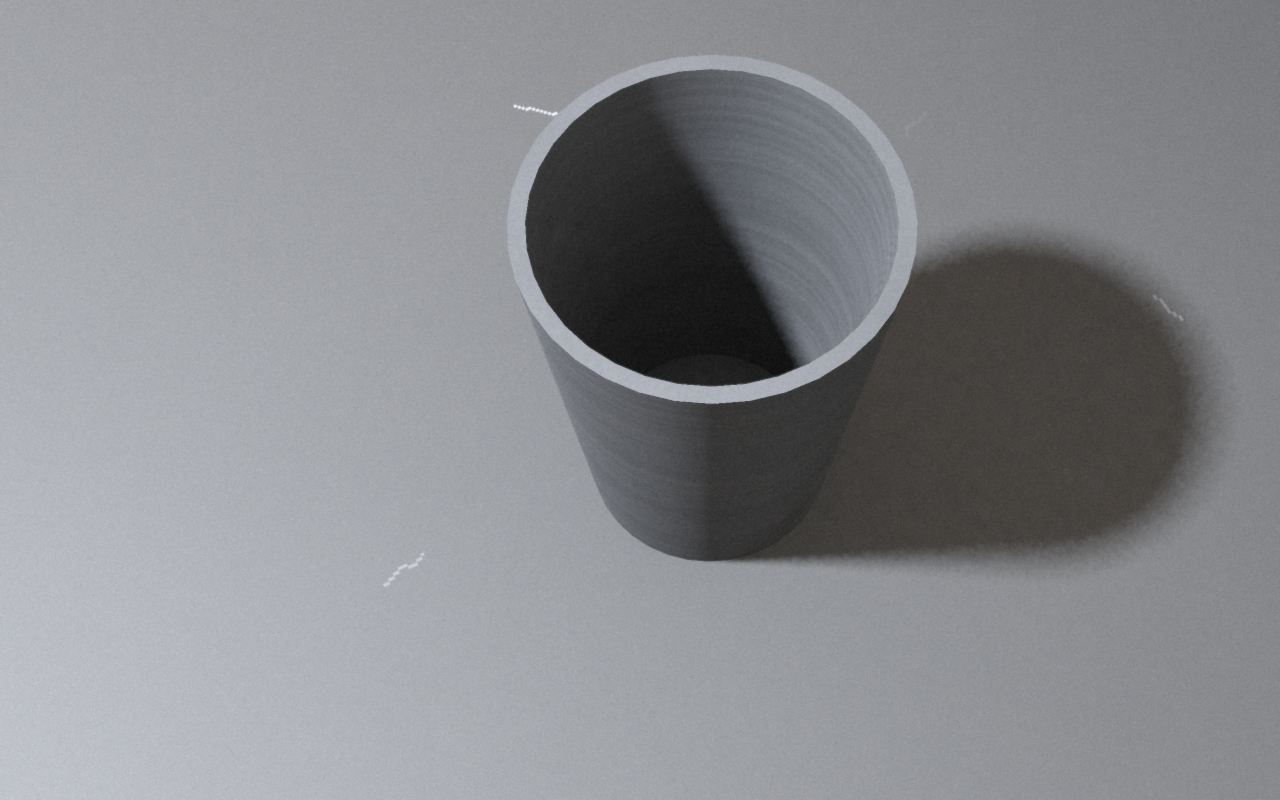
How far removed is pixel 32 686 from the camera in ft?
1.292

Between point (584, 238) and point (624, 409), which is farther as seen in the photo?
point (584, 238)

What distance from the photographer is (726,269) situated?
15.56 inches

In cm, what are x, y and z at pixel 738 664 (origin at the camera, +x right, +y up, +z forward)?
(1.9, -5.0, 39.2)

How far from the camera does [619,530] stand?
0.406 meters

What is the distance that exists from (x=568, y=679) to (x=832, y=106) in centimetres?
12.1

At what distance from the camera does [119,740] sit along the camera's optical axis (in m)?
0.389

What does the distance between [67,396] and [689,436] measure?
0.152 m

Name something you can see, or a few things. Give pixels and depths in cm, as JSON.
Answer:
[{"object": "cup", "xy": [711, 286], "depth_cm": 40.0}]

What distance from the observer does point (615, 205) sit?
371mm

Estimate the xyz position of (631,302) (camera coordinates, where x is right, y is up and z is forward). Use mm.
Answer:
(-2, 19, 396)

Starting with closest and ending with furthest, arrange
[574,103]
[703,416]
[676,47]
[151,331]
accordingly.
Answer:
[703,416]
[574,103]
[151,331]
[676,47]

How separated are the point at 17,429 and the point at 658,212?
5.57 inches

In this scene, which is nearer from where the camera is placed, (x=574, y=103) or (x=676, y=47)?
(x=574, y=103)

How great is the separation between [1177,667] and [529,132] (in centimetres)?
17.6

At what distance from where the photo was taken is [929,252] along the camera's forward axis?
0.433m

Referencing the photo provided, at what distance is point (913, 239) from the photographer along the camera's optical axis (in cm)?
33.4

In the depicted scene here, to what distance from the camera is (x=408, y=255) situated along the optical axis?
436mm
